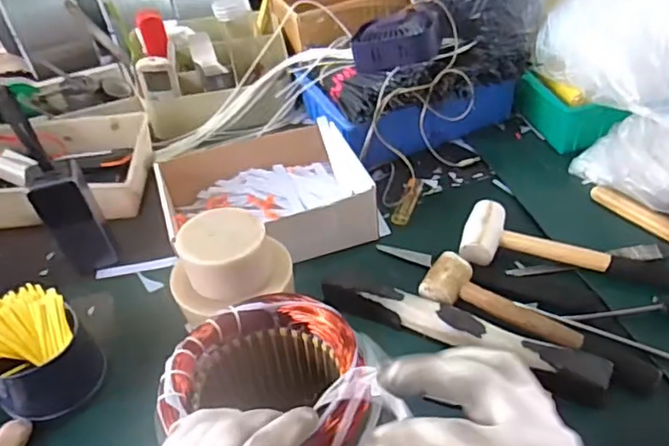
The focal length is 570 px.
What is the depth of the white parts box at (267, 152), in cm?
71.9
